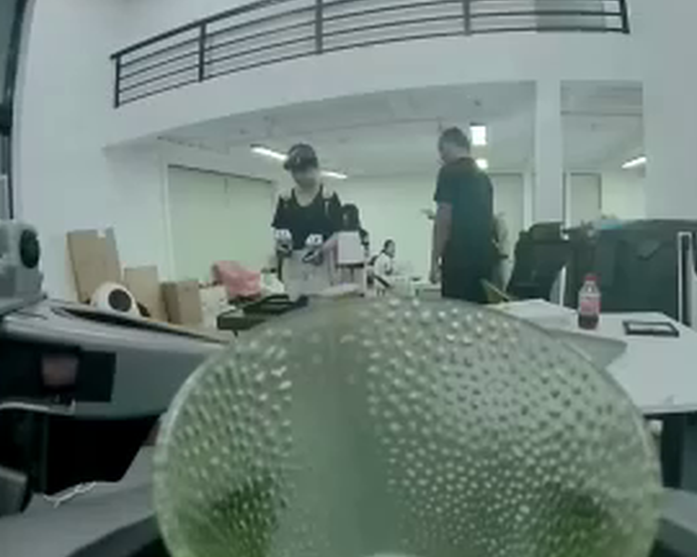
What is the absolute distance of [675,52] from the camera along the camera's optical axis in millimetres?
1955

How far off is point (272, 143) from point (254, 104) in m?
1.772

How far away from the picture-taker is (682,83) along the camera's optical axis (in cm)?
191.0

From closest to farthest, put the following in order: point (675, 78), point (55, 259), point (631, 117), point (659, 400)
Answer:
point (659, 400) → point (675, 78) → point (631, 117) → point (55, 259)

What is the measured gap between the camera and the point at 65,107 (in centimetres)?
440.3

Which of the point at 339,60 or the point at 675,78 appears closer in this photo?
the point at 675,78

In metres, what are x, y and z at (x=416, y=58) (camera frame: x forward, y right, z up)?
(3.365, 0.594, 2.077)

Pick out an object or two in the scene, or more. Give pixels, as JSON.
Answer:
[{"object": "green bumpy cup", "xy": [401, 493]}]

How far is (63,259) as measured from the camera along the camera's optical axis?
15.035ft

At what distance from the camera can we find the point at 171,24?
4.558 metres

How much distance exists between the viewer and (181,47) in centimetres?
449.6

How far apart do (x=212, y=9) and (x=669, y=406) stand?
5.667m

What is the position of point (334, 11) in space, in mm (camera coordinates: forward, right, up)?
(3750, -216, 2837)

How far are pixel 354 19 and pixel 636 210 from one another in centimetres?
606.3

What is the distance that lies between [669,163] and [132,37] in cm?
652.9

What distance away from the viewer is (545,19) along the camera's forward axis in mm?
2974

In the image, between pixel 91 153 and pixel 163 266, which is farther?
pixel 163 266

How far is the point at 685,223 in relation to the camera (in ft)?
4.823
